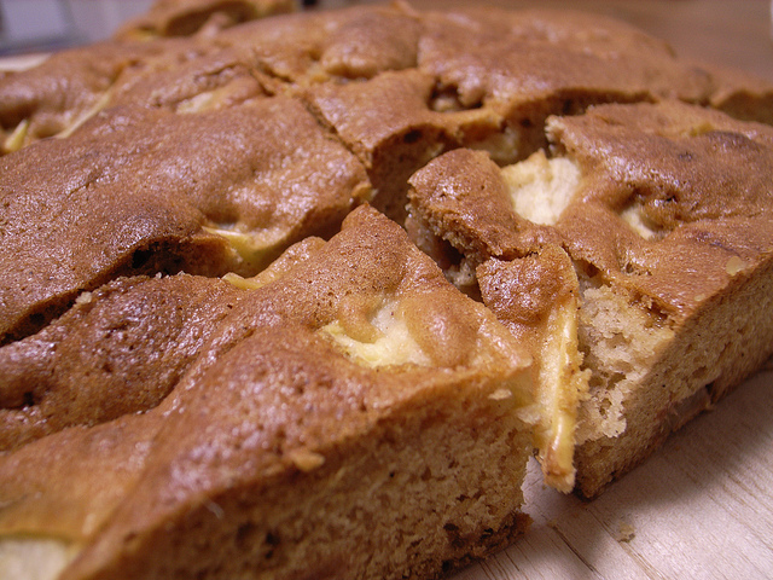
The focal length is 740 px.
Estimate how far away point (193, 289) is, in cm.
11.4
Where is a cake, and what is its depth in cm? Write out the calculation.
Position in the image: (621, 268)
Edges: (552, 120), (690, 417)
Span in pixels = sqrt((690 - 552)^2 + (417 - 120)^2) = 327 px
Real span ≈ 5.5 cm
Distance = focal length * real span / span in pixels = 740 * 5.5 / 327 = 12.4 cm
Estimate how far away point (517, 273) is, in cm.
11.8
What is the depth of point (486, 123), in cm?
14.6
